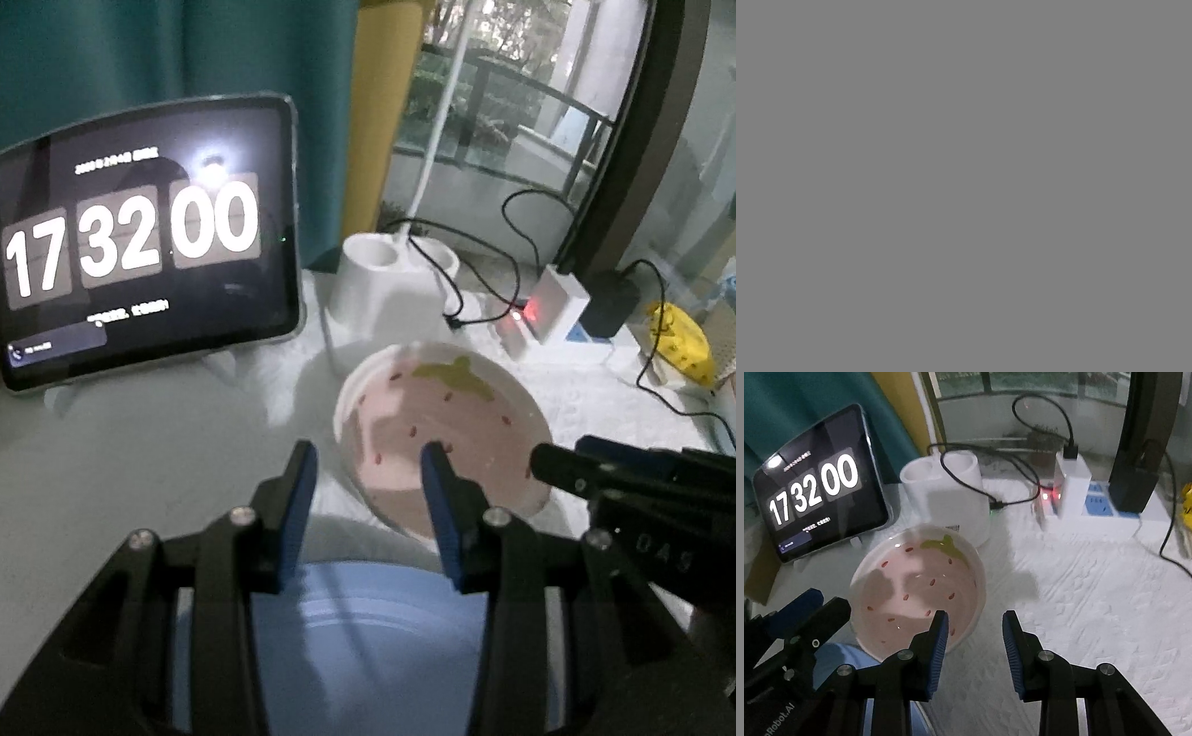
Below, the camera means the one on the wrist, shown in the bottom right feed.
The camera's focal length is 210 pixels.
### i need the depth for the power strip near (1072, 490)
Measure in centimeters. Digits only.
16.8

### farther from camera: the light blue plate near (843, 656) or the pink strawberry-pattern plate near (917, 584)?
pink strawberry-pattern plate

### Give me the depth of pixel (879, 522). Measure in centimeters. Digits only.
25.4

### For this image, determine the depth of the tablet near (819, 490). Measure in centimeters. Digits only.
22.3

